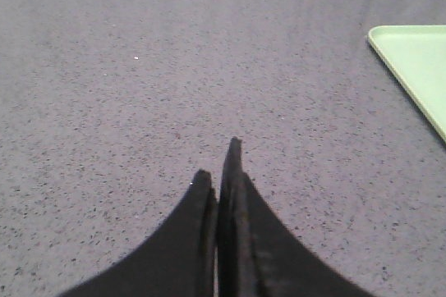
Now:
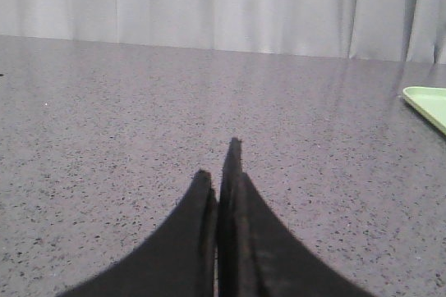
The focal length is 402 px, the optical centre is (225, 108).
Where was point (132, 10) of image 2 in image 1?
out of view
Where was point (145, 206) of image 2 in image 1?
[116, 217]
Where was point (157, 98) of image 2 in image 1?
[118, 65]
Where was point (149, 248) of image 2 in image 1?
on the gripper
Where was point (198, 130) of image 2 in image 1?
[162, 108]
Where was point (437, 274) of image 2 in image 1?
[380, 266]
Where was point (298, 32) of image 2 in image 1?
out of view
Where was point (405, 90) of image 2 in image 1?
[370, 32]
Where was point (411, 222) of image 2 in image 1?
[362, 207]
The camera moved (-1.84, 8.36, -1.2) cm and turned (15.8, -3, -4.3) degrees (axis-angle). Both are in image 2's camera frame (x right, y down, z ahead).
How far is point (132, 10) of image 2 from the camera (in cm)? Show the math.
Match in image 1: out of view, so can't triangulate
Estimated depth ≈ 73.6 cm
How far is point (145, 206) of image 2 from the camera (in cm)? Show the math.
Match in image 1: (116, 217)
Lens distortion: small
With the camera's turn undone = (116, 217) rotated by (-15.8, 3, 4.3) degrees = (114, 337)
Disparity in y = 337 − 206 = 131 px
Pixels from centre = 337 − 108 = 229 px
Depth = (focal length × move down − pixels from centre × move ahead) ÷ disparity = (402 × 8.36 − 229 × (-1.2)) ÷ 131 = (3360.72 − (-274.8)) ÷ 131 = 3635.52 ÷ 131 = 27.8 cm
